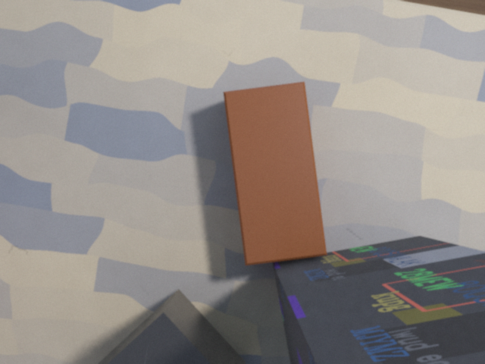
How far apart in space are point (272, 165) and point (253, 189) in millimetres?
12

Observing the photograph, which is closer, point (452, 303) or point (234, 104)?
point (452, 303)

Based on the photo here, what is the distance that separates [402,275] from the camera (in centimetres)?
19.3

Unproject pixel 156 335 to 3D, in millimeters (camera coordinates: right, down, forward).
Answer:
(-28, 51, 231)

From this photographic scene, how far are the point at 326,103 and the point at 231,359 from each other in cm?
11.0

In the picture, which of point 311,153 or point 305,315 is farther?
point 311,153

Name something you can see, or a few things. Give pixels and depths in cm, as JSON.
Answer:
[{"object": "box", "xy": [274, 173], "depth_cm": 26.3}]

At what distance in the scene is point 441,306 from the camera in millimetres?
144

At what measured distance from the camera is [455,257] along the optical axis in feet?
0.69

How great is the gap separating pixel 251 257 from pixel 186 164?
2.01 inches

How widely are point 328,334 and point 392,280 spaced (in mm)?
55

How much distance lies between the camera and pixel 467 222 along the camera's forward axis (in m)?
0.29

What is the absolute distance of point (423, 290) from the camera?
0.17m

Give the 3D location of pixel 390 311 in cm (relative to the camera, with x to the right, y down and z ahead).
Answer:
(3.1, 2.7, 14.9)

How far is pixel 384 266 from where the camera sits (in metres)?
0.22

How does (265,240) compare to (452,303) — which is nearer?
(452,303)

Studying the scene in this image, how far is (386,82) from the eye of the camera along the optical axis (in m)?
0.29

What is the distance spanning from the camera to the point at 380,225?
0.945ft
